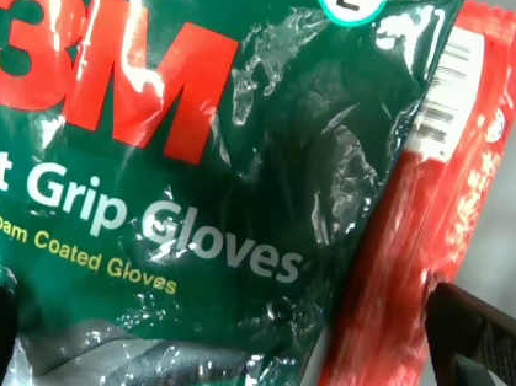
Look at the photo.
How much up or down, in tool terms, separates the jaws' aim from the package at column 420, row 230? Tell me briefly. Offset is 1.7 centimeters up.
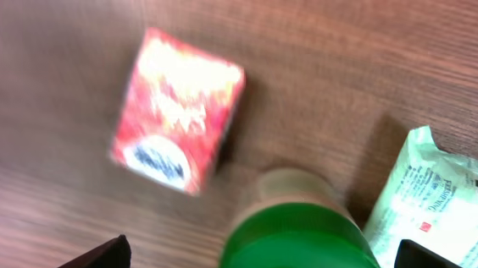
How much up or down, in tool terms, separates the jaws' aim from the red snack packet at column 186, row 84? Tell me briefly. Offset is 4.4 centimeters up.
